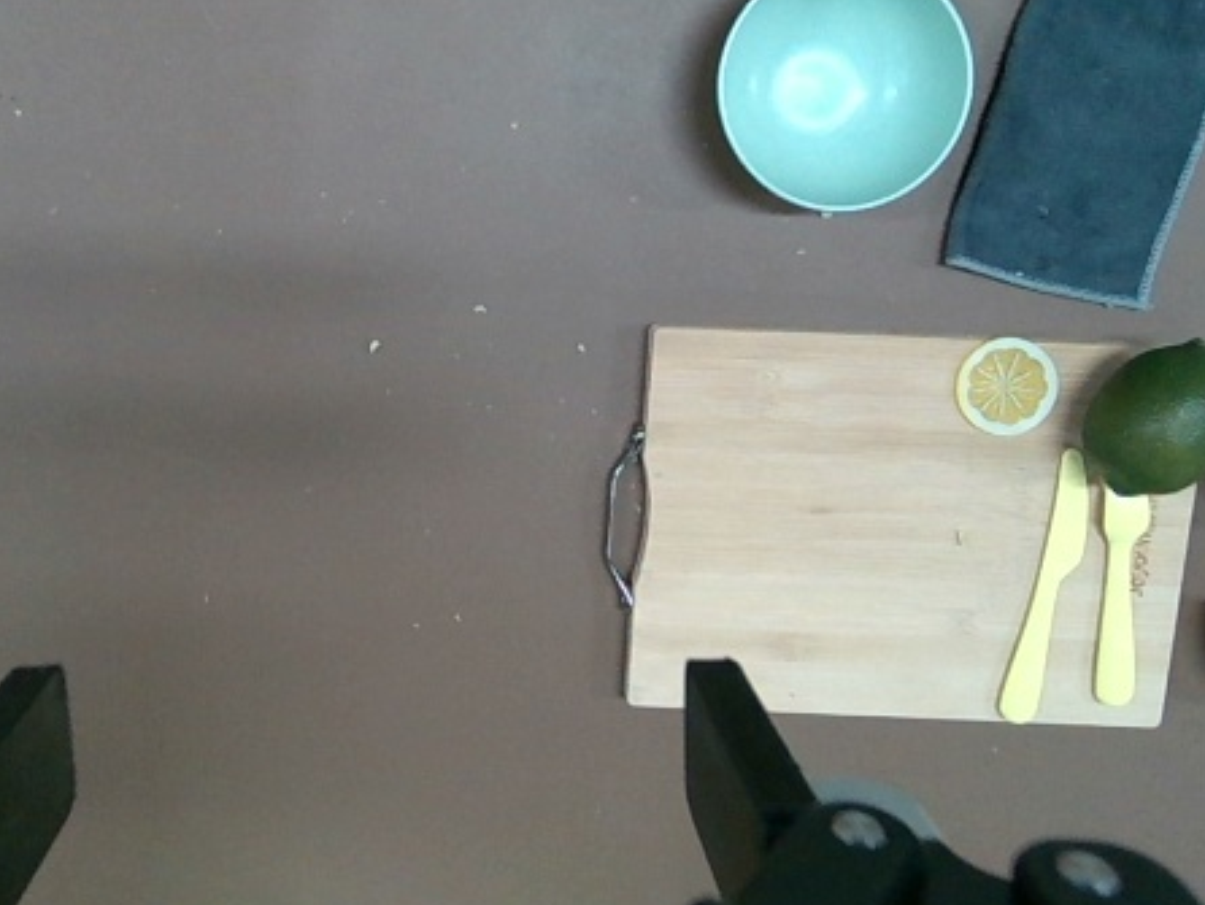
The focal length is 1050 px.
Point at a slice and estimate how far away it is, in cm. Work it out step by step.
Position in the image: (1003, 390)
Opposite edges: (957, 387), (1057, 387)
Apparent size = 1057 - 957 = 100 px
Physical size ≈ 5.8 cm
Distance from the camera = focal length × physical size / apparent size = 1050 × 5.8 / 100 = 60.9 cm
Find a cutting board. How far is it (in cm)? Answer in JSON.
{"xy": [841, 536], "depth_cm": 62.0}
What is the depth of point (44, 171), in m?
0.61
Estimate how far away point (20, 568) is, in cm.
64.6
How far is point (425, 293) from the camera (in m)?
0.62
